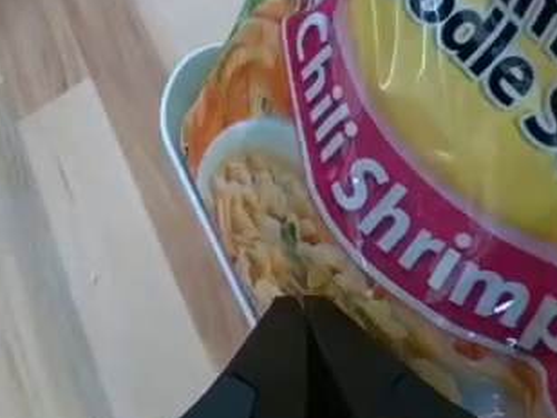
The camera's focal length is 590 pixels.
**Tell me how far into the scene the spot at pixel column 165, row 203 sits, measured from the camera. [inches] Use a full sentence.**
The picture puts the spot at pixel column 165, row 203 at a depth of 9.7 inches.

**From this vantage point, how far off is the spot at pixel column 335, row 361? [inches] Use a full sentence.**
The spot at pixel column 335, row 361 sits 3.1 inches from the camera.

**Estimate the distance from the camera to the spot at pixel column 44, row 406. [inches] Use a full sentence.**
The spot at pixel column 44, row 406 sits 9.0 inches from the camera.

**Estimate how far the spot at pixel column 165, row 203 lies from the spot at pixel column 125, row 294 in the physical scene. [inches] Use a full sentence.**
The vector from the spot at pixel column 125, row 294 to the spot at pixel column 165, row 203 has a length of 1.6 inches.

**does the spot at pixel column 451, row 199 exceed 2 inches in distance from the camera
Reply YES or NO.**
YES

**Looking at this photo, would you say the spot at pixel column 125, row 294 is nearer to the camera than the spot at pixel column 346, row 26? Reply YES or NO.**
NO

